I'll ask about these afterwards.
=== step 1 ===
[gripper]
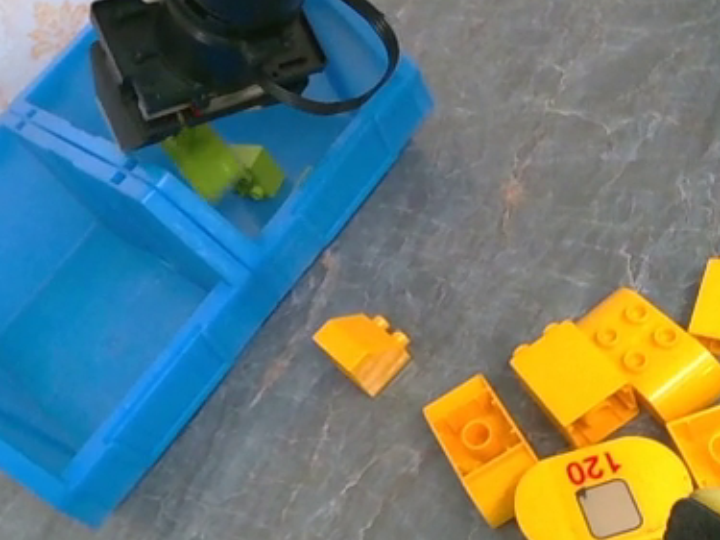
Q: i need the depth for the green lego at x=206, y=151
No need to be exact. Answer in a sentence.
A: From where the picture was taken, the green lego at x=206, y=151 is about 18 in away.
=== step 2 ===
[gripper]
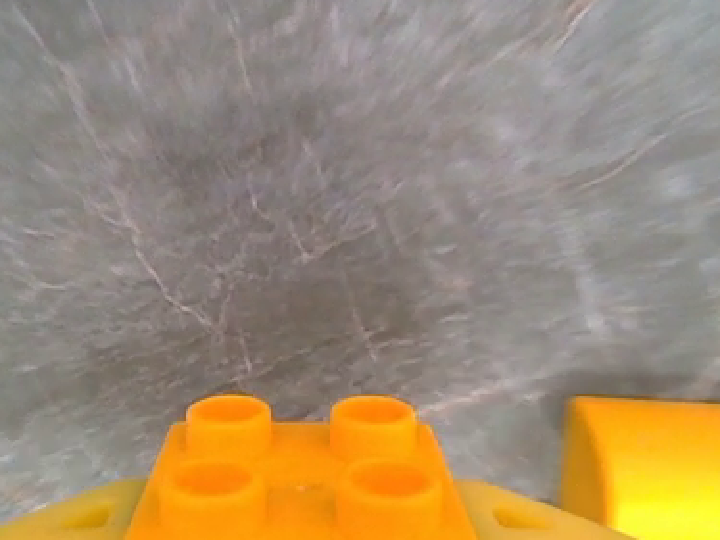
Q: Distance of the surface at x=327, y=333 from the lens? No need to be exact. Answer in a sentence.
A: The surface at x=327, y=333 has a depth from the camera of 5 in.
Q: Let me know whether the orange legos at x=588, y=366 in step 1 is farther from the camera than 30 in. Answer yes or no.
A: no
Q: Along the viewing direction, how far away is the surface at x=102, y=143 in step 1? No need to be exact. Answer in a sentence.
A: From the lens, the surface at x=102, y=143 in step 1 is about 17 in away.
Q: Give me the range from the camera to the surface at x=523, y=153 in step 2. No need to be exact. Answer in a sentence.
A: Looking through the camera, the surface at x=523, y=153 in step 2 is about 5 in away.
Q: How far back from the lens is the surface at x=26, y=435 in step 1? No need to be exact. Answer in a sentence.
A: Measured from the camera, the surface at x=26, y=435 in step 1 is 15 in away.
